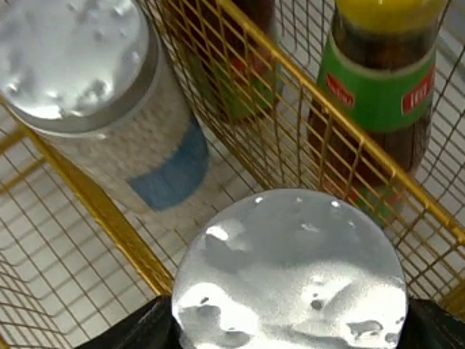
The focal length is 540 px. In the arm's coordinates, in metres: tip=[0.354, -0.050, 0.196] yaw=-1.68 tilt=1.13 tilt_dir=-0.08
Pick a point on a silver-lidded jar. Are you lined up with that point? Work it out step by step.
Silver-lidded jar: pixel (289, 302)
Where the gripper would land if lowered vertically: (292, 310)
Gap right in the image: about 0.000 m
Gap up in the image: about -0.001 m
Image right, in the arm's axes = (cos(yaw), sin(yaw)) = (cos(-1.68), sin(-1.68)) = (-0.109, -0.994)
Image up, in the arm's axes = (-sin(yaw), cos(yaw)) = (0.994, -0.109)
Move = gap right * image right + gap up * image up = 0.000 * (-0.109, -0.994) + (-0.001) * (0.994, -0.109) = (-0.001, 0.000) m
Goal = tip + move = (0.354, -0.050) + (-0.001, 0.000) = (0.353, -0.050) m
Length of the move = sqrt((-0.001)^2 + 0.000^2) = 0.001 m
Lined up (within 0.02 m)? 0.001 < 0.02, so yes
